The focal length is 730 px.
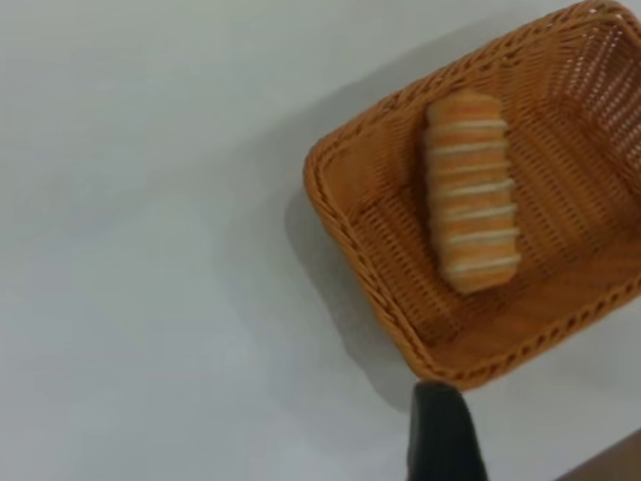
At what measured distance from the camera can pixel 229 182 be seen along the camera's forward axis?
56.8 cm

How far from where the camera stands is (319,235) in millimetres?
554

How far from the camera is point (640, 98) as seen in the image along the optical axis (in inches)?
22.20

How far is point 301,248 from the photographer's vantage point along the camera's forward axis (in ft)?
1.798

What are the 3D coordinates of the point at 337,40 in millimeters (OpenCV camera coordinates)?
(14, -171, 637)

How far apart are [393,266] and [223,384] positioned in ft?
0.507

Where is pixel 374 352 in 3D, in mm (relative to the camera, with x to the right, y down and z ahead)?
(38, 80, 518)

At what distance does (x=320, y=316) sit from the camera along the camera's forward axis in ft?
1.729

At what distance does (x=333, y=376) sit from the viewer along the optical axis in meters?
0.510

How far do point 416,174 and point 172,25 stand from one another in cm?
24.5

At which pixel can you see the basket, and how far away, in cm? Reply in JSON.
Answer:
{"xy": [373, 221], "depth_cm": 56.9}

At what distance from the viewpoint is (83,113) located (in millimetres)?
591

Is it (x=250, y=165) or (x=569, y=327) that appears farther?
(x=250, y=165)

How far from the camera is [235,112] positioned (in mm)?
598

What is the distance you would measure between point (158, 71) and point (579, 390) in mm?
410

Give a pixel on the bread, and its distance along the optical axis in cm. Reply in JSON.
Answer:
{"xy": [470, 191], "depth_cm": 53.4}

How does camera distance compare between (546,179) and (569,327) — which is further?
(546,179)

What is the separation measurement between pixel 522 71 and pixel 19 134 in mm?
390
